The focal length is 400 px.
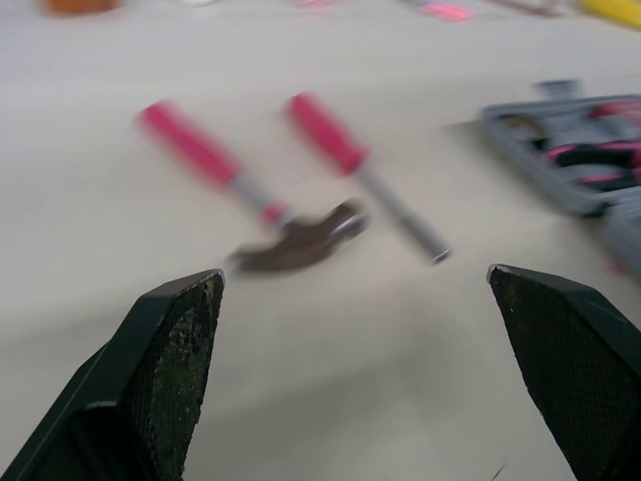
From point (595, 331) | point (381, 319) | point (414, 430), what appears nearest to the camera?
point (595, 331)

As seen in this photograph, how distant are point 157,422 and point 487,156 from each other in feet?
0.817

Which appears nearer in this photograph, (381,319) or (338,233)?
(381,319)

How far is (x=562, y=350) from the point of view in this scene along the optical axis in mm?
73

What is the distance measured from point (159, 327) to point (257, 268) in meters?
0.110

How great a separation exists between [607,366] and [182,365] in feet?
0.238

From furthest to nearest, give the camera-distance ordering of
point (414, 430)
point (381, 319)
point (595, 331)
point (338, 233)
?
1. point (338, 233)
2. point (381, 319)
3. point (414, 430)
4. point (595, 331)

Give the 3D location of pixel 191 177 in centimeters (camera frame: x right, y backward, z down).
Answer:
(-7.2, -21.3, -3.5)

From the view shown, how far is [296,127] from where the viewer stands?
25.8 centimetres

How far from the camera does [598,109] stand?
311mm

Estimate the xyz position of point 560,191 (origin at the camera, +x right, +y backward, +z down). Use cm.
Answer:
(14.3, -23.5, -3.1)

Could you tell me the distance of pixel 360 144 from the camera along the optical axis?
0.825 feet

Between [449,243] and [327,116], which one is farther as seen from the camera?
[327,116]

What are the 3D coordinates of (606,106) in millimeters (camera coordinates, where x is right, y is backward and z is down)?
(230, -316, -111)

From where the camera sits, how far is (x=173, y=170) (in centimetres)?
21.5

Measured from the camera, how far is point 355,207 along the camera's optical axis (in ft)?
0.677

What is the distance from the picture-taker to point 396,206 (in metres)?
0.215

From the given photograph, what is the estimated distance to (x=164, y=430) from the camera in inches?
2.56

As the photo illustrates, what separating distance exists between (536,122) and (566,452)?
0.267m

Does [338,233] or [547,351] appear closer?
[547,351]

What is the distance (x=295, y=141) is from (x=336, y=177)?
0.136ft

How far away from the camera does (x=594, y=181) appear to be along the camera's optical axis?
0.778 ft

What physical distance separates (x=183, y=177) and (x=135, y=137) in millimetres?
49
